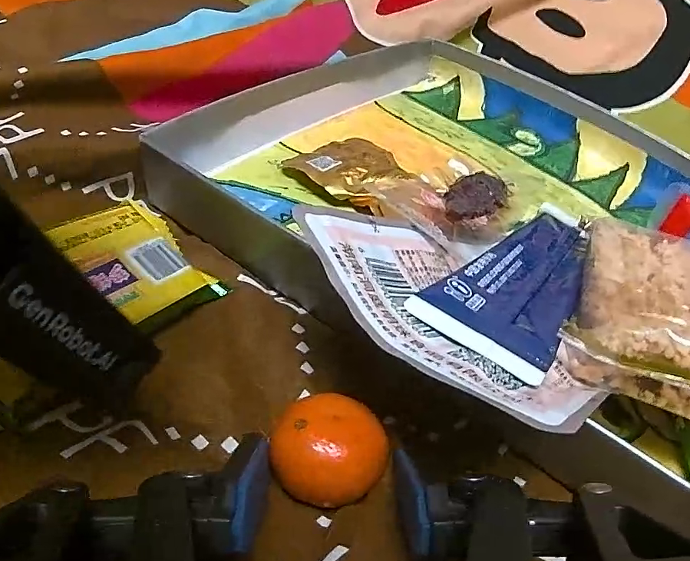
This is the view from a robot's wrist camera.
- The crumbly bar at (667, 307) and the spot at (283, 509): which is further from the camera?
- the crumbly bar at (667, 307)
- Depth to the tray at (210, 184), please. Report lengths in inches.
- 8.7 inches
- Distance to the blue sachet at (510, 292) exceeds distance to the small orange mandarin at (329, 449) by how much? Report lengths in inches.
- 2.2 inches
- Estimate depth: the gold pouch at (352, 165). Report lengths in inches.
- 11.3 inches
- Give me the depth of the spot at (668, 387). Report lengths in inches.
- 6.3 inches
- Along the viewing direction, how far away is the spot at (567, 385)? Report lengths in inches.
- 6.1 inches
